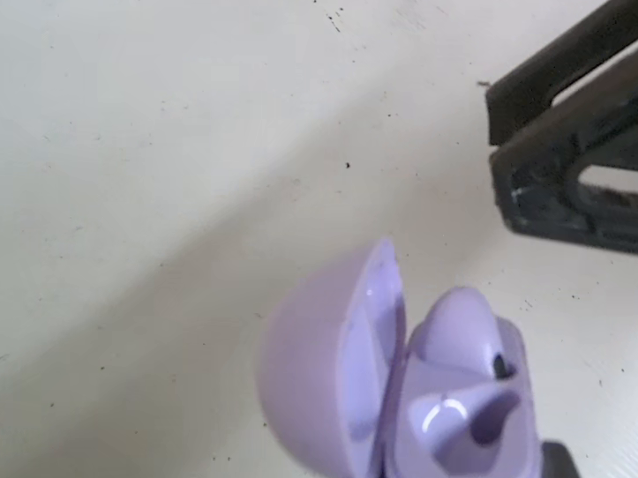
Is it point column 9, row 420 or point column 181, row 111 that's farther from the camera? Point column 181, row 111
Tell me which of point column 72, row 223 and point column 374, row 429 is more distant from the lens. Point column 72, row 223
Point column 494, row 3: less than 700mm from camera? Yes
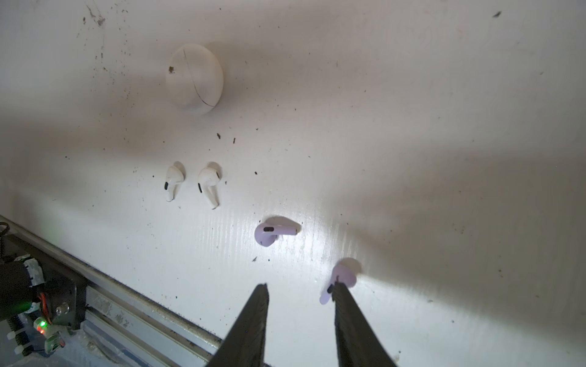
Is it point column 475, row 34 or point column 265, row 310 that's farther from the camera? Point column 475, row 34
Tell me which of point column 443, row 200 and point column 160, row 153 is more distant from the lens. Point column 160, row 153
Point column 341, row 91: less than 200mm from camera? Yes
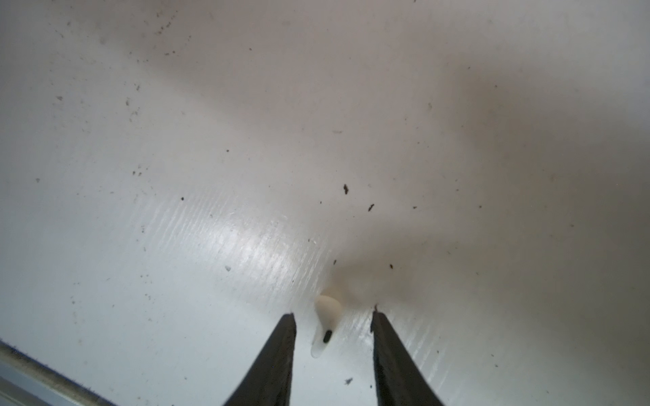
Point column 389, row 88: less than 200mm from camera? Yes
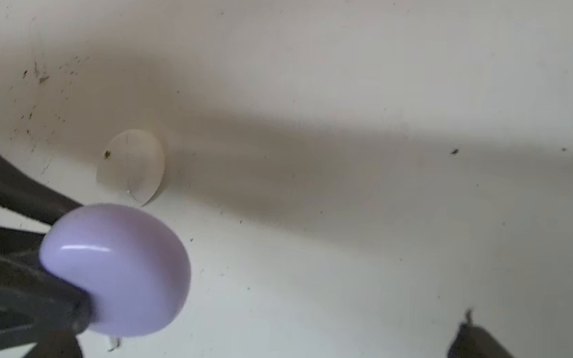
Point column 86, row 32: less than 200mm from camera? No
